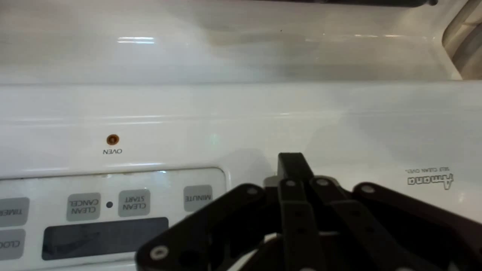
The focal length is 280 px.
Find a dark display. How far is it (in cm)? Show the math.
Location: (106, 238)
Edge pixels: (103, 222), (106, 254)
Apparent span = √((106 - 103)² + (254 - 222)²) = 32 px
True span ≈ 1.9 cm
Depth = focal length · true span / apparent span = 280 · 1.9 / 32 = 16.6 cm
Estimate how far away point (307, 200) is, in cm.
11.0
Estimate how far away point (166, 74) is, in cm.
28.3
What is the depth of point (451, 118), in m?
0.229
